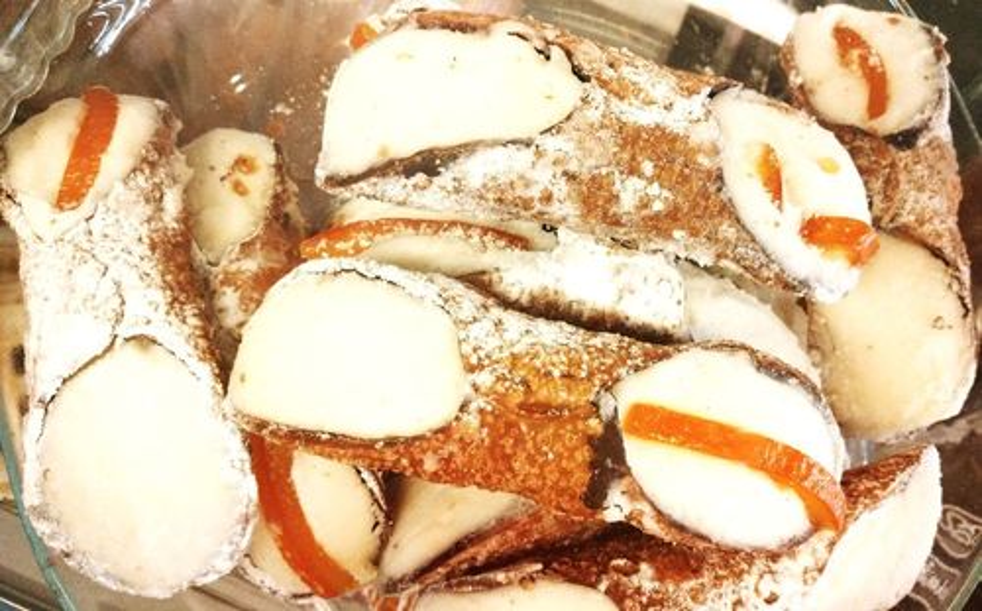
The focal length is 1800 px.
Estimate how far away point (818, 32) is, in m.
0.420
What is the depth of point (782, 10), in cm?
46.8
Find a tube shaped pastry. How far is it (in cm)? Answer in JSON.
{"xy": [535, 407], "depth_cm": 36.9}
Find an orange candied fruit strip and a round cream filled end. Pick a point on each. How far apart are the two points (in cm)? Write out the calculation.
Orange candied fruit strip: pixel (401, 226), depth ≈ 39.6 cm
Round cream filled end: pixel (440, 95), depth ≈ 37.5 cm
Offset across the image ≈ 2.8 cm
Depth offset = 39.6 - 37.5 = 2.1 cm
Straight-line distance = √(offset across the image² + depth offset²) = √(2.8² + 2.1²) = 3.5 cm
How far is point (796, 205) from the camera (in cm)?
39.0
